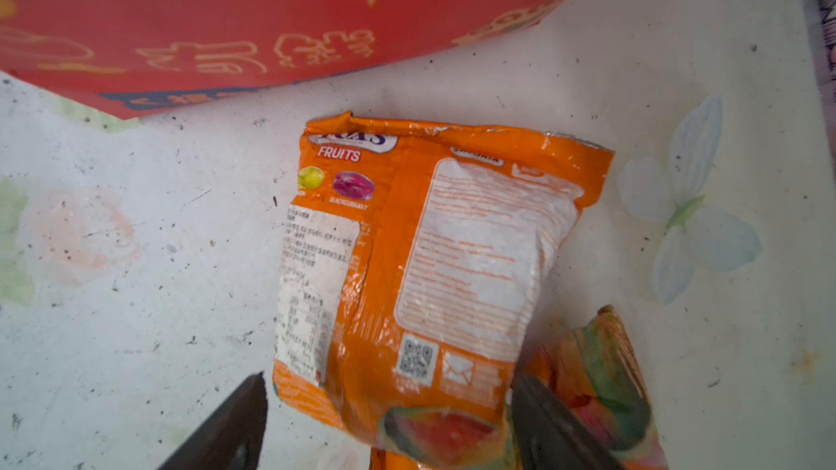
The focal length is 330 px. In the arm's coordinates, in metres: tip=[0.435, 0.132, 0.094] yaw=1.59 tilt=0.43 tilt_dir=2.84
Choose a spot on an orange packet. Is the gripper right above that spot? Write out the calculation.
Orange packet: at (438, 251)
Where the gripper would land: (382, 379)
Error right in the image ≈ 0.021 m
Error up in the image ≈ 0.034 m
Image right, in the arm's axes = (cos(yaw), sin(yaw)) = (cos(1.59), sin(1.59)) = (-0.019, 1.000)
Image up, in the arm's axes = (-sin(yaw), cos(yaw)) = (-1.000, -0.019)
Move = error right · image right + error up · image up = 0.021 · (-0.019, 1.000) + 0.034 · (-1.000, -0.019) = (-0.034, 0.020) m
Target = tip + move = (0.435, 0.132) + (-0.034, 0.020) = (0.401, 0.152) m
Distance to move = √((-0.034)² + 0.020²) = 0.039 m
Lined up (within 0.02 m)? 0.039 ≥ 0.02, so no
